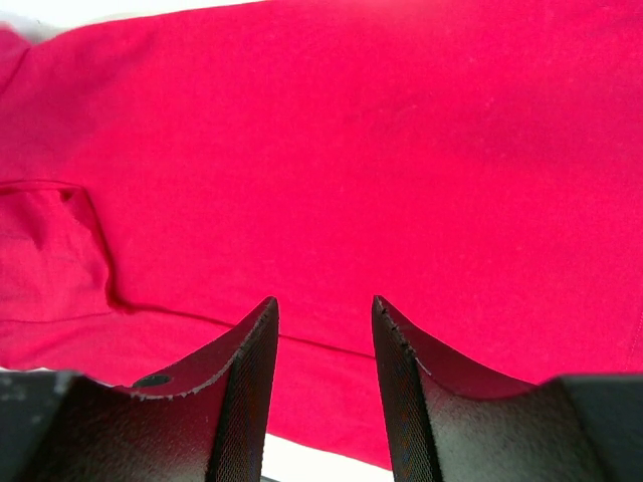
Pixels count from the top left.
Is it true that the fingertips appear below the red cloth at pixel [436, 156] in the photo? Yes.
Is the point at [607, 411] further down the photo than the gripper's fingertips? Yes.
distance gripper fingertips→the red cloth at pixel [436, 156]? 132 millimetres in a straight line.
